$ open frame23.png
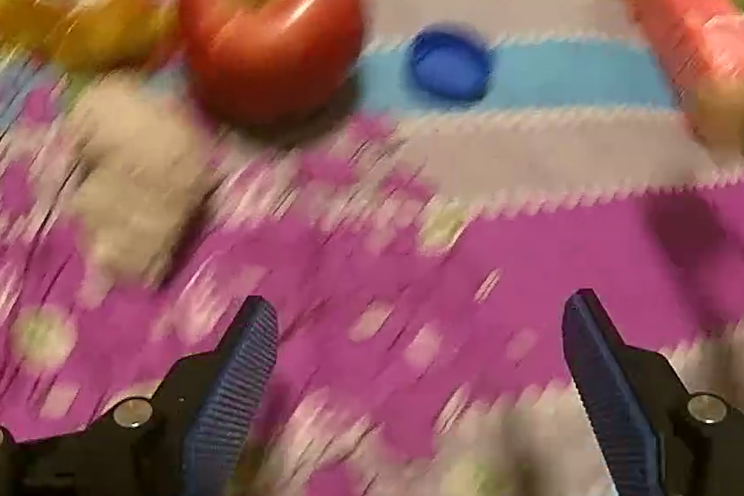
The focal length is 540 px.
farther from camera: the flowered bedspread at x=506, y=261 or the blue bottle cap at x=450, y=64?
It's the blue bottle cap.
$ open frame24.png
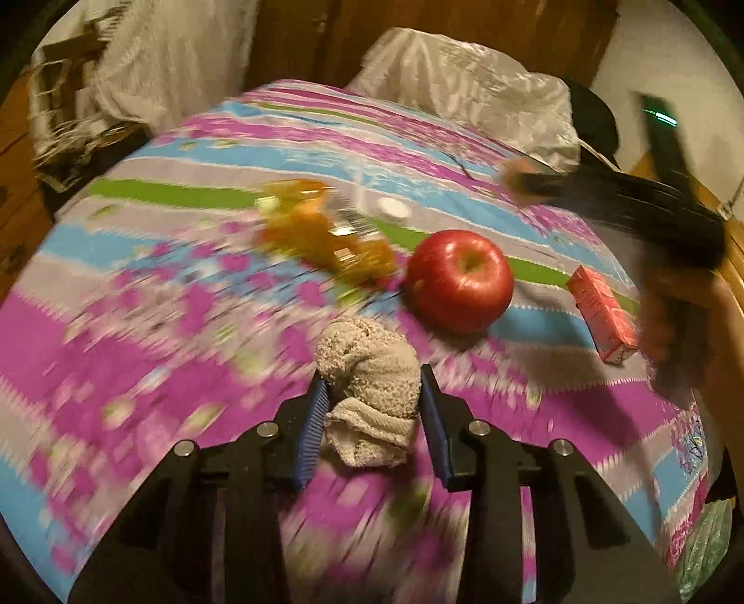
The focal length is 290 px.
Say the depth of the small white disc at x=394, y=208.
Its depth is about 294 mm.
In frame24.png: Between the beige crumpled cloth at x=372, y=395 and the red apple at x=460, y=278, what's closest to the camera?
The beige crumpled cloth, by the look of it.
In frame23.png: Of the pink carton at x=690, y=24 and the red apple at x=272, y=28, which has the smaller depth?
The red apple, I think.
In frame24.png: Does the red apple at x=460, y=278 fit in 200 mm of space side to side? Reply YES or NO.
YES
